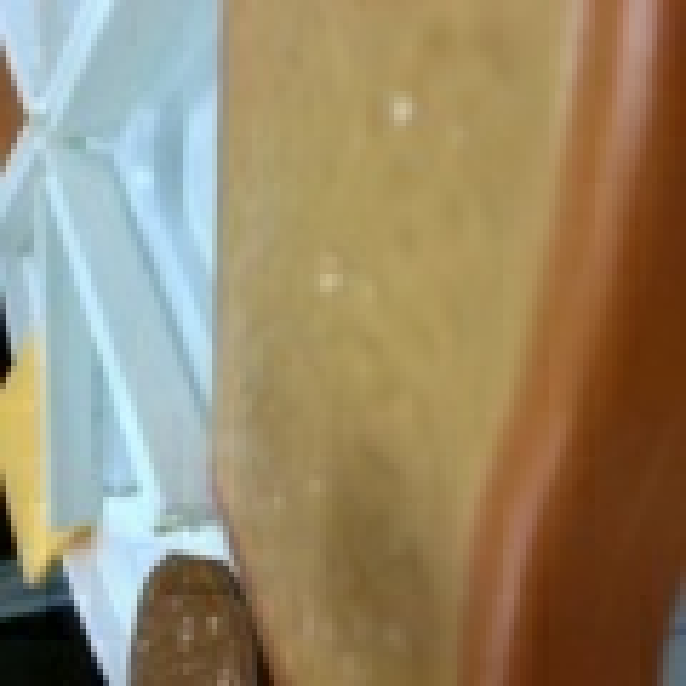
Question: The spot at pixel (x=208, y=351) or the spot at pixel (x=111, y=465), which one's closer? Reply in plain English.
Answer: Pretty sure it's the spot at pixel (x=208, y=351).

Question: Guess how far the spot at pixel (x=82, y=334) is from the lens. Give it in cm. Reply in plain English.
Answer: The spot at pixel (x=82, y=334) sits about 18.4cm away.

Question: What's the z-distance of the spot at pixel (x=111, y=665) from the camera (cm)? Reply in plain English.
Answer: Maybe 21.9cm.

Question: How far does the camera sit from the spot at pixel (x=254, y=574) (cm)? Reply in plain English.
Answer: I'd estimate 9.8cm.

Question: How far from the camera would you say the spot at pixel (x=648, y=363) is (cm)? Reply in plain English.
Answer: It's about 4.1cm away.

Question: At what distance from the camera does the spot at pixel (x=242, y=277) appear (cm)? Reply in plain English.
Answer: Maybe 9.6cm.

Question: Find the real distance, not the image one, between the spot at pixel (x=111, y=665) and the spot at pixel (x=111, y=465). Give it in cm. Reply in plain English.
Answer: 5.6cm

